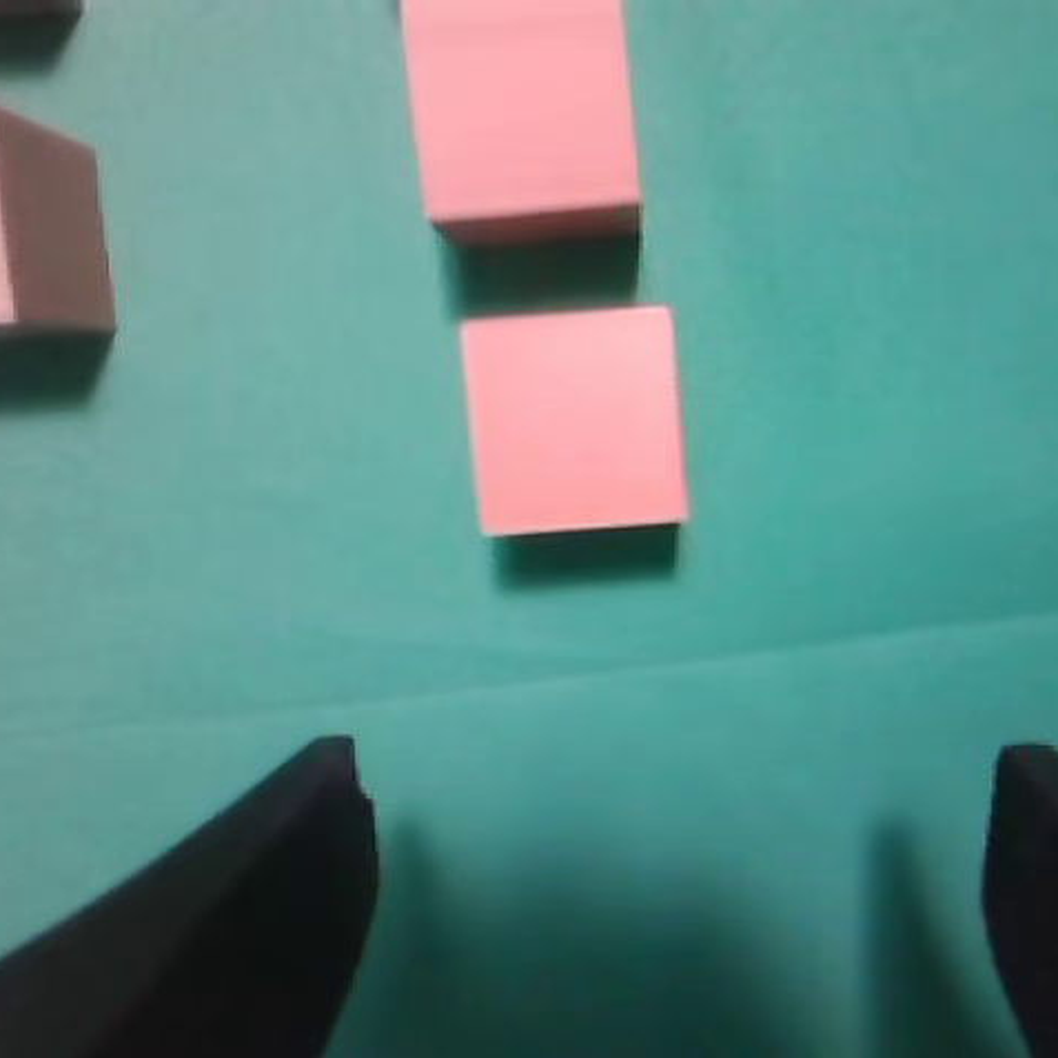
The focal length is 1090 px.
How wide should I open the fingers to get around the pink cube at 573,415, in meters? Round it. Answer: I'd put it at 0.03 m.
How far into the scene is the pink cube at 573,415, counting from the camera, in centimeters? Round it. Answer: Roughly 15 cm from the viewpoint.
